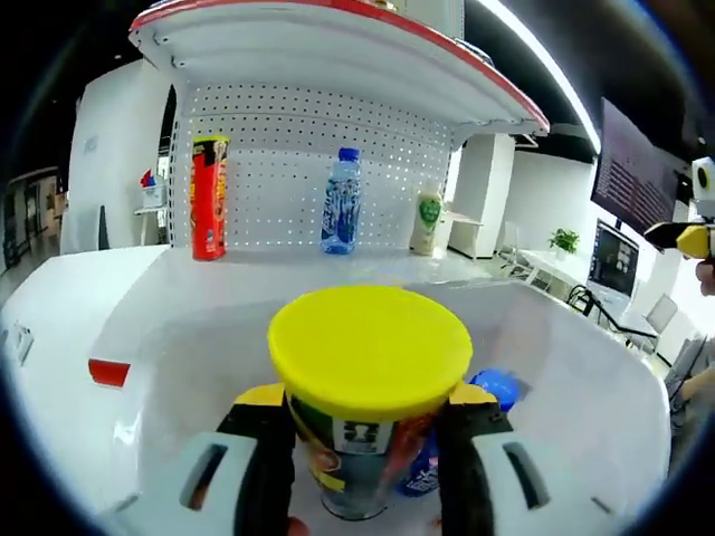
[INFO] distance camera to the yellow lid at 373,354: 68 millimetres.
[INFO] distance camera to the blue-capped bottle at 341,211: 428 millimetres.
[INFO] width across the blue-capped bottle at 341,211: 68 millimetres.
